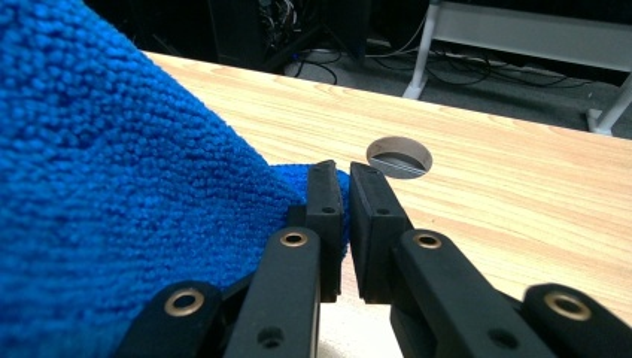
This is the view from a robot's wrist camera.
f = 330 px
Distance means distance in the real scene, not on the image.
dist the spot at pixel (568, 67) to the spot at pixel (494, 324) ... 1980 mm.
the spot at pixel (327, 57) / the spot at pixel (188, 45) distance ... 754 mm.
the spot at pixel (540, 163) depth value ... 242 mm.
relative depth the spot at pixel (568, 67) wrt the spot at pixel (558, 130) ... 1267 mm.
